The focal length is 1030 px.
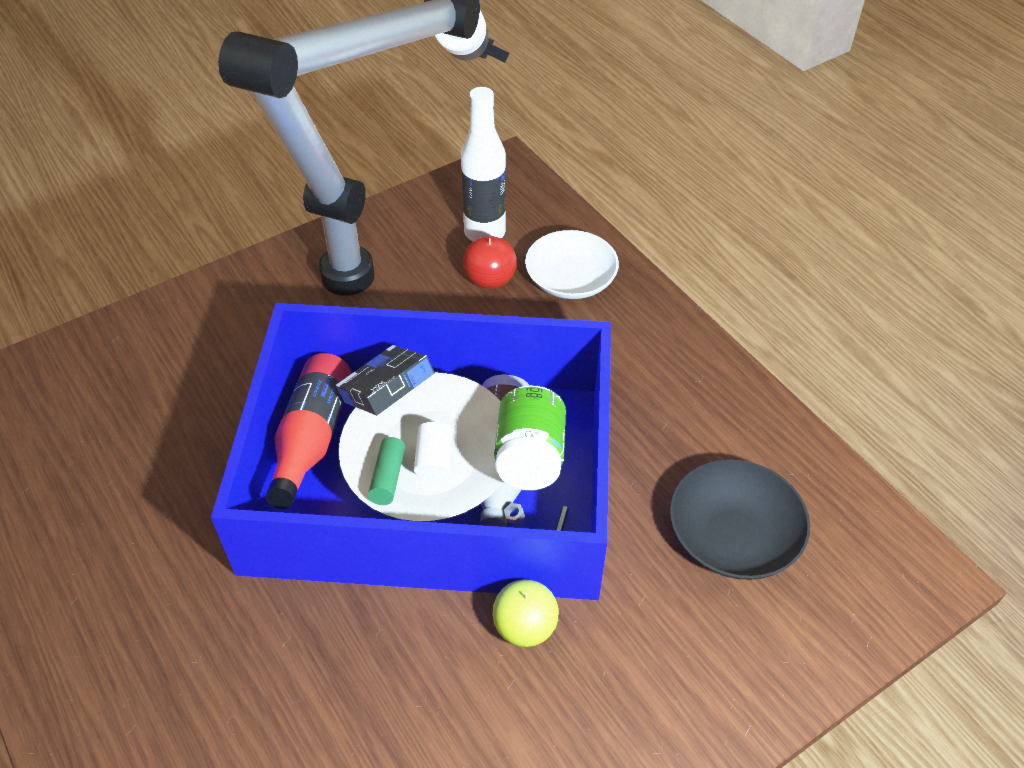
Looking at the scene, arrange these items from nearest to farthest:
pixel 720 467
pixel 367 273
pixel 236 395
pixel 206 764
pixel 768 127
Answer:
pixel 206 764, pixel 720 467, pixel 236 395, pixel 367 273, pixel 768 127

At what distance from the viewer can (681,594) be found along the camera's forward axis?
1.12 metres

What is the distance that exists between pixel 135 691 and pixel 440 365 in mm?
503

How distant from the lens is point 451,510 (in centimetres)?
110.6

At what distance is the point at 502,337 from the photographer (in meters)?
1.23

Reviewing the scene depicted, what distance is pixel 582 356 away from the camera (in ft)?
4.10

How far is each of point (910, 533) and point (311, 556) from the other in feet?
2.20

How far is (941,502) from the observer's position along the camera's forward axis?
6.758 ft

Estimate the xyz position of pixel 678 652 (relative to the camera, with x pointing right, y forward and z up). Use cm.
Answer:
(17.4, 108.1, -28.1)

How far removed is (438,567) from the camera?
3.571ft

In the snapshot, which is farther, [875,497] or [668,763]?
[875,497]

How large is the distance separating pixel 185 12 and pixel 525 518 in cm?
259.5

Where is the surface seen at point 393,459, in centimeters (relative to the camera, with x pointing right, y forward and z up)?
(-12.9, 112.7, -8.2)

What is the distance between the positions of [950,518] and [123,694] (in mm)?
1601

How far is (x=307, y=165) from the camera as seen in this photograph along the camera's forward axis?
1.21 m

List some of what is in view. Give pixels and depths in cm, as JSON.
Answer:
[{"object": "bowl", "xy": [571, 264], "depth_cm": 144.1}]

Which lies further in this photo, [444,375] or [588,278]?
[588,278]

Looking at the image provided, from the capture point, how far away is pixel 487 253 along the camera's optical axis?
4.486 ft
